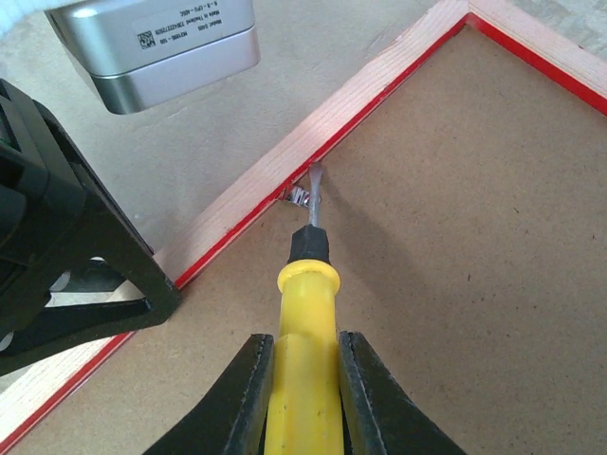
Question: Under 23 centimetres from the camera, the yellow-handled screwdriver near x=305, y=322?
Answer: Yes.

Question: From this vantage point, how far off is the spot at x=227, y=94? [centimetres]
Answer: 19.6

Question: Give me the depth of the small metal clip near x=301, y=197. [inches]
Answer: 6.5

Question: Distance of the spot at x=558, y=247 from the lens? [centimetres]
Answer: 14.8

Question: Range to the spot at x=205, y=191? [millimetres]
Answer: 181

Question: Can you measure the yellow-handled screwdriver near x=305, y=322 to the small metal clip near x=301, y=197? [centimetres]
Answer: 7.8

